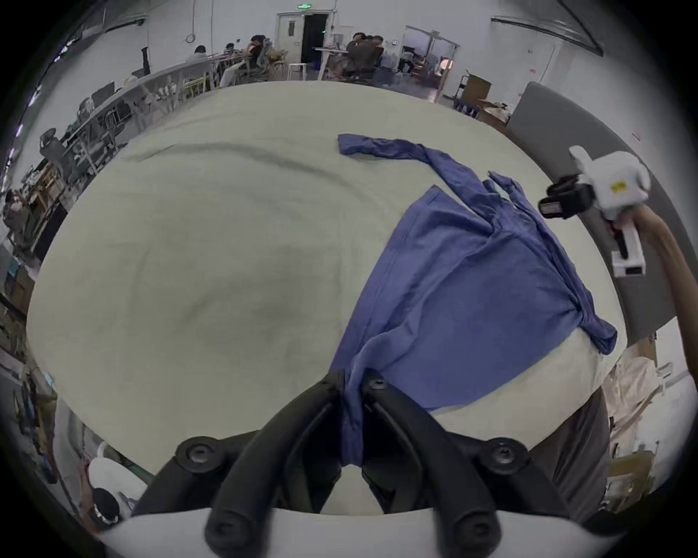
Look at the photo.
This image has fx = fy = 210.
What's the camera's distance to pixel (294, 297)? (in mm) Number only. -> 183
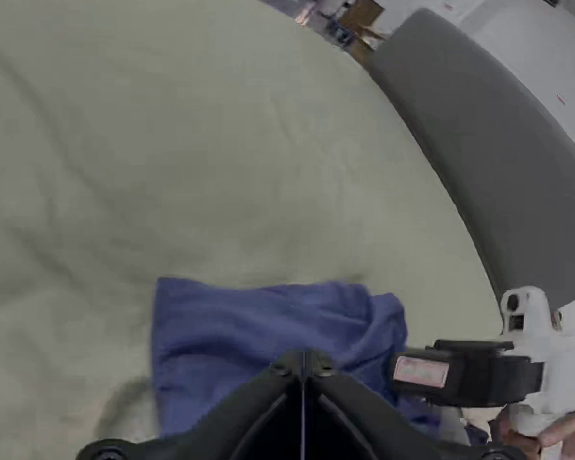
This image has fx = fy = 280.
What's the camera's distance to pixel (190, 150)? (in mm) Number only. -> 295
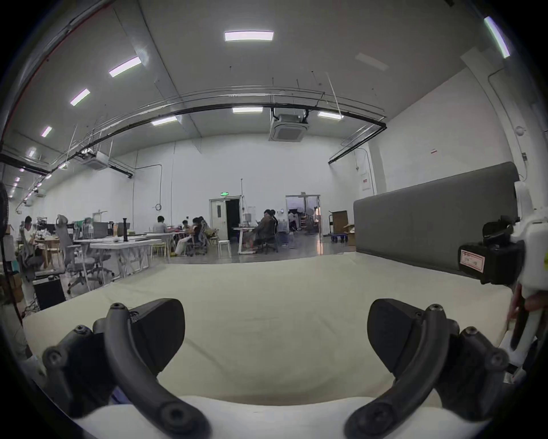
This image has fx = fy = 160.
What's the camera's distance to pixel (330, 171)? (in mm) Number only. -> 7775
